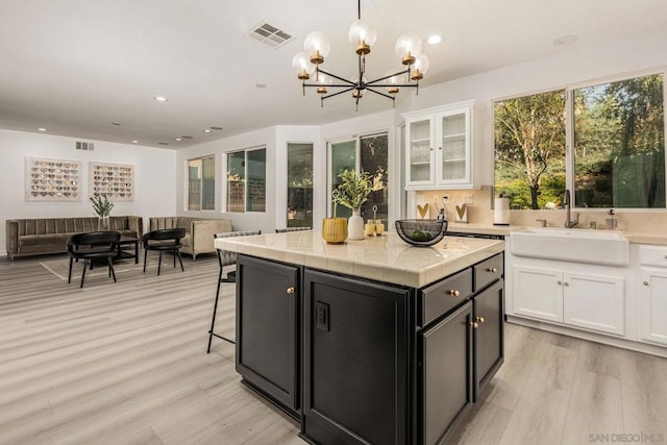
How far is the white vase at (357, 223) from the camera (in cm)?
212.7
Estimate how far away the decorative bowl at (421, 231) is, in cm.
184.7
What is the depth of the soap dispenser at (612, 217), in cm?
308.2
